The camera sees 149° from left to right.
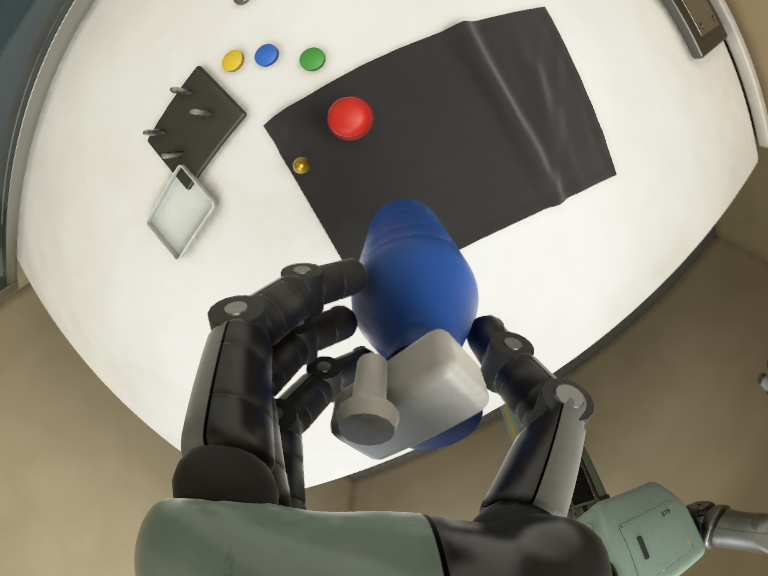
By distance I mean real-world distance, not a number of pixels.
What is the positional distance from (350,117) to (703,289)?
208.5 cm

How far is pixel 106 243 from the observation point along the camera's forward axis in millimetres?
429

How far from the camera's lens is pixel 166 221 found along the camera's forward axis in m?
0.41

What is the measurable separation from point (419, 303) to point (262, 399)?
70 mm

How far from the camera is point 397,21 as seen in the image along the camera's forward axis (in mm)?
283

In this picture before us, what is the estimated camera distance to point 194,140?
344mm

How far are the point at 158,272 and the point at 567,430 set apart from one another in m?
0.64

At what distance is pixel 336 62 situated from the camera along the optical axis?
0.31 m

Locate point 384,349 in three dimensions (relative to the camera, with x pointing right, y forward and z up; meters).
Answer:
(0.000, 0.112, -0.024)

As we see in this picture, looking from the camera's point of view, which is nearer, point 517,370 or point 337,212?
point 517,370

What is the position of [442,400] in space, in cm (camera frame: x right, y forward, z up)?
(1.4, 6.4, -2.6)

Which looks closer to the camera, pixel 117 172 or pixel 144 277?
pixel 117 172

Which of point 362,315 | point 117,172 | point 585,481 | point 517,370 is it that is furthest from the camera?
point 585,481

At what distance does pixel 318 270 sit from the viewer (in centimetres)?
10.6

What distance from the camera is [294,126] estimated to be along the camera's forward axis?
34.0cm

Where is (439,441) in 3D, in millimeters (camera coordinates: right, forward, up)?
(18, 84, -50)

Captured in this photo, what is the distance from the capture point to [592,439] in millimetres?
1077

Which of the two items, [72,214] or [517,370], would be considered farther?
[72,214]

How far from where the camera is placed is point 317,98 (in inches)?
13.06

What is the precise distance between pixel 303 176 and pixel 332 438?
0.57 m

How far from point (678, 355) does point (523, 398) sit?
176.7 centimetres

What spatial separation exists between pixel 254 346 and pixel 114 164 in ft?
2.06

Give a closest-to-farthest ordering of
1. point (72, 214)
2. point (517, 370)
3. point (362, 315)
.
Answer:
point (517, 370) < point (362, 315) < point (72, 214)
